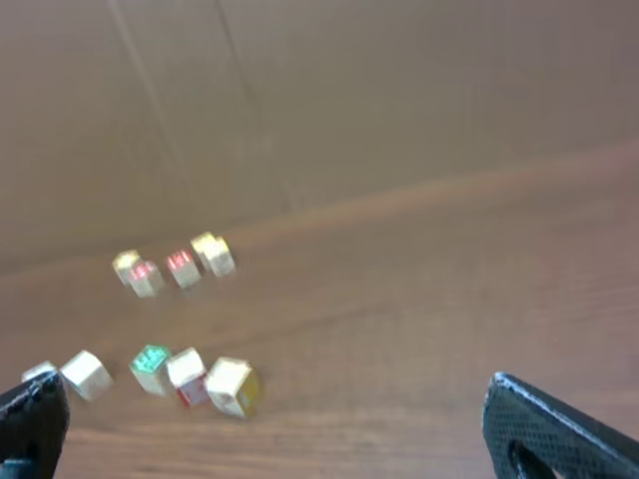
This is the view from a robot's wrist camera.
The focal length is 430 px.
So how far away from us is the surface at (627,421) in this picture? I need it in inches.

Roughly 10.9in.

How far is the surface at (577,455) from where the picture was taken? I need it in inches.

Roughly 2.8in.

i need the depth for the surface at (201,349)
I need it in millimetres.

Roughly 434mm.

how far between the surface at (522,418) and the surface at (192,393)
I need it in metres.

Roughly 0.333m.

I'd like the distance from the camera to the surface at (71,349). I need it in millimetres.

Roughly 498mm.

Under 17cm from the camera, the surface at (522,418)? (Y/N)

Y.

